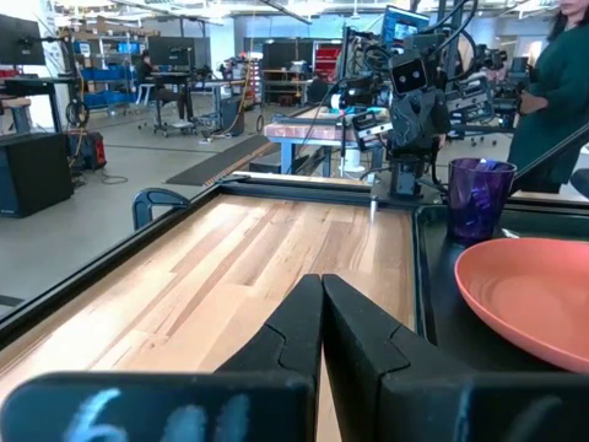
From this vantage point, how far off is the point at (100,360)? Maybe 35.3 cm.
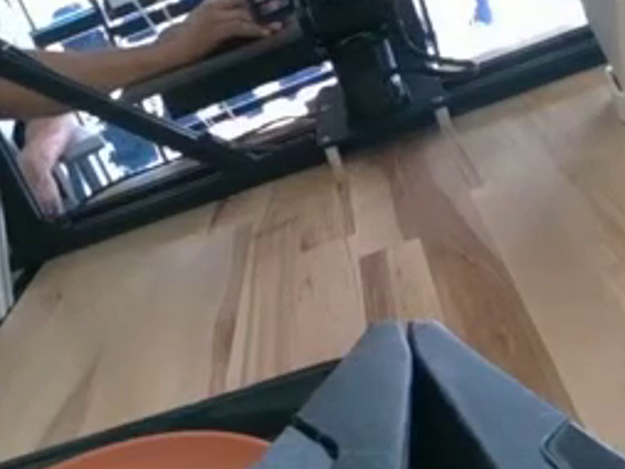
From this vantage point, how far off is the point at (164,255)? Maybe 68.6 cm.
